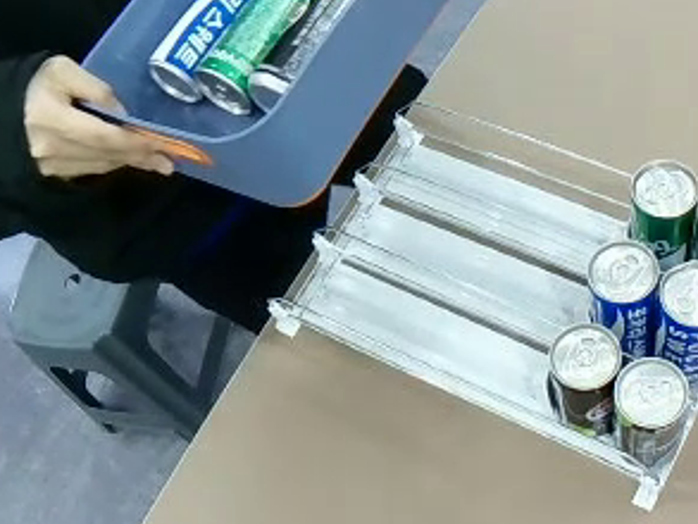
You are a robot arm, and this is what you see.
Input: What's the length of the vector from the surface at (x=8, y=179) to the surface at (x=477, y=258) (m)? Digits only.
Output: 0.414
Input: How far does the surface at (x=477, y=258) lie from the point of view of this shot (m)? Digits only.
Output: 0.777
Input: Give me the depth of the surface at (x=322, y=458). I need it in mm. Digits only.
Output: 731
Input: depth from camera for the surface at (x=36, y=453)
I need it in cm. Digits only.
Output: 188.3
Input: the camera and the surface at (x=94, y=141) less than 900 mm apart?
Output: yes
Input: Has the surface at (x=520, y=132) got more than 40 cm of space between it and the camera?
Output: yes
